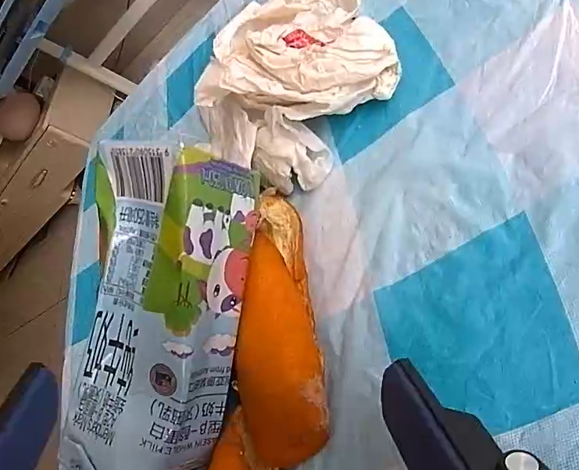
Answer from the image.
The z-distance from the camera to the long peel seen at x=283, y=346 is 0.148m.
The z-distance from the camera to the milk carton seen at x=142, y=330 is 0.139m.
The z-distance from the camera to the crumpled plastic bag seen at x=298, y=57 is 0.176m.
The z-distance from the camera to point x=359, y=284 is 0.159m.
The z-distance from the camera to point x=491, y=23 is 0.152m.
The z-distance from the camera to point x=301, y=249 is 0.181m.
